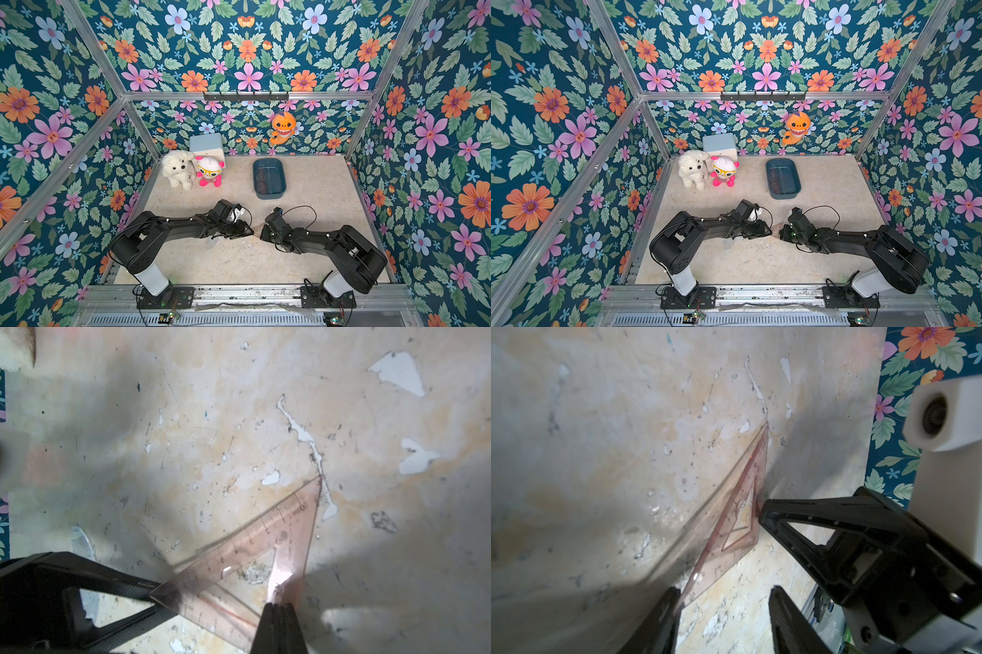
* **the triangular set square at <252, 535> ahead of fingertips along the gripper's pointing direction:** 0.02 m
* **the triangular set square at <252, 535> left-right relation to gripper:** left
